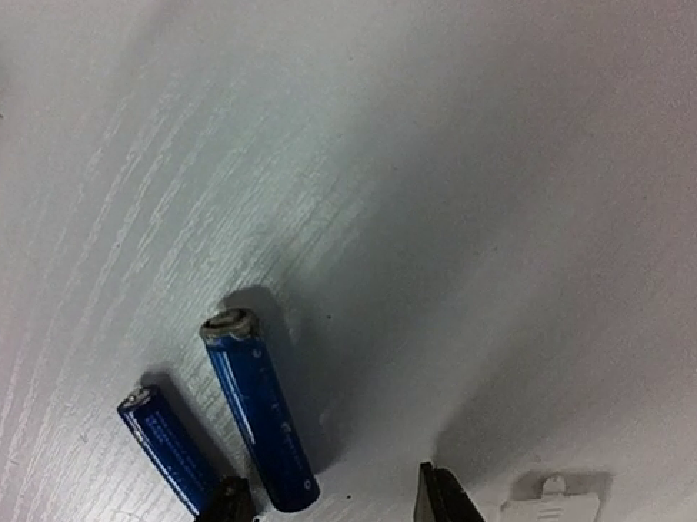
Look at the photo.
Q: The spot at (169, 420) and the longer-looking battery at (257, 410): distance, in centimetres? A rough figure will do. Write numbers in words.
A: two centimetres
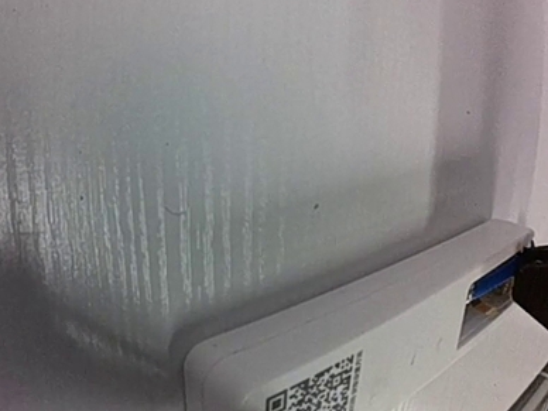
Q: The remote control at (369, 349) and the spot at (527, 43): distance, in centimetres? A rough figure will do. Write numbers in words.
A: sixteen centimetres
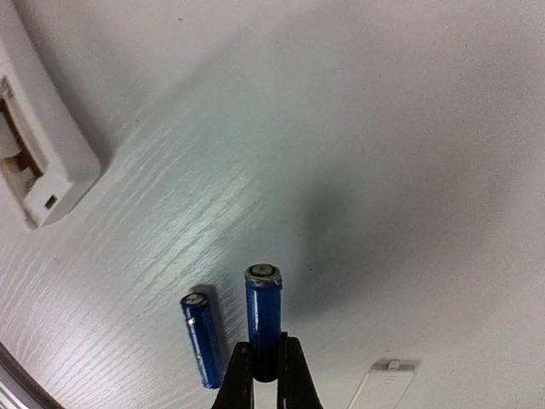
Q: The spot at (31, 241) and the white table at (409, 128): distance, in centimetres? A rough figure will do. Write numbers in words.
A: sixteen centimetres
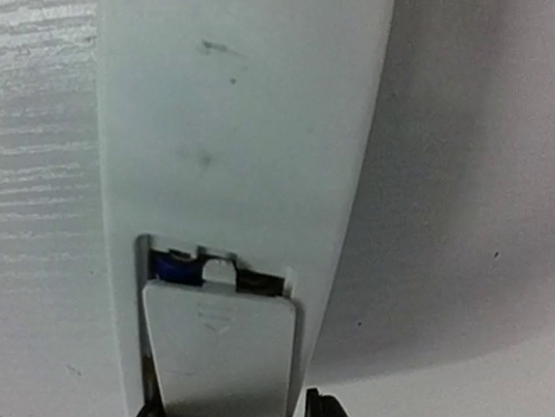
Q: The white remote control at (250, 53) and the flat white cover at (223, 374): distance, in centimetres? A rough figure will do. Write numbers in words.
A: six centimetres
